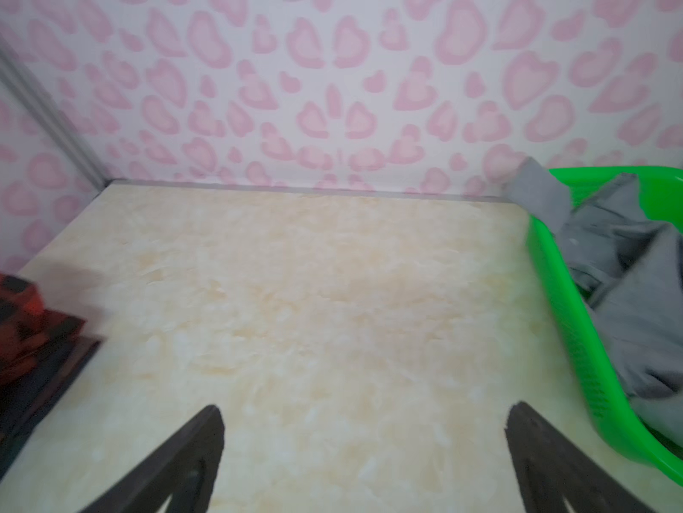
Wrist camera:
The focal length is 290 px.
**Checking: how far is the green basket at [576, 332] from the crumpled grey shirt at [673, 319]? Report lengths in centimeters. Tell me briefly.**
Around 12.9 cm, point to point.

**So how far away from us is the spot at pixel [311, 163] in this picture? Report lengths in centimeters. Tell me briefly.**
About 59.5 cm from the camera.

**Is the green basket at [576, 332] at less than 20 cm from the camera? Return a boolean.**
false

**Which of the spot at pixel [48, 140] or the crumpled grey shirt at [673, 319] is the shorter distance from the camera? Answer in a sentence.**
I'd say the crumpled grey shirt at [673, 319].

**Which is nearer to the camera, would you say: the spot at pixel [293, 26] or the spot at pixel [234, 410]? Tell me briefly.**
Looks like the spot at pixel [234, 410].

**i need the depth for the spot at pixel [562, 242]
Report lengths in centimeters. Tell me briefly.**
Somewhere near 38.1 cm.

